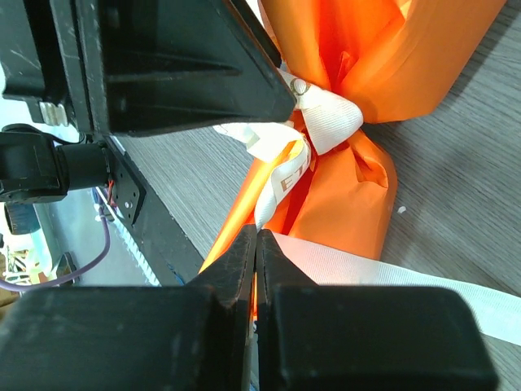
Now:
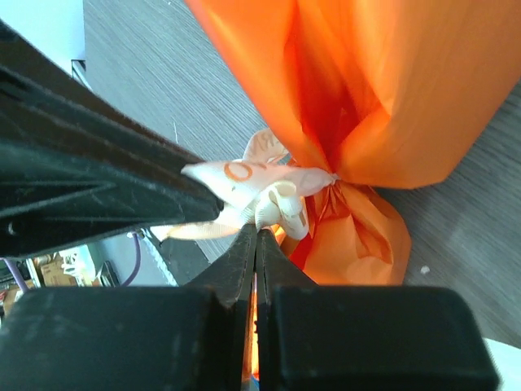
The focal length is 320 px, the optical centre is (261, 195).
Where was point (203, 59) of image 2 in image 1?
hidden
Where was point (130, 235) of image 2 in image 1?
[98, 218]
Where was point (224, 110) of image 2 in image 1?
hidden
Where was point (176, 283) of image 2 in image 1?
[147, 265]
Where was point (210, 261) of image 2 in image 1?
[188, 234]
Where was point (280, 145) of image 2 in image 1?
hidden
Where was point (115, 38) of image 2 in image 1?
hidden
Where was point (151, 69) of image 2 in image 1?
hidden
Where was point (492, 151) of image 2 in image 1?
[461, 95]
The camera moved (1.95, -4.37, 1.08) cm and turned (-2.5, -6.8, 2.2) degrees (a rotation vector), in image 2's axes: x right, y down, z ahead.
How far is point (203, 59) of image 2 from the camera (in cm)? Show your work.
Match in image 1: hidden, so can't triangulate
Estimated depth: about 28.1 cm
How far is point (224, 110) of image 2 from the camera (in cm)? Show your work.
Match in image 1: hidden, so can't triangulate
Estimated depth: about 27.6 cm
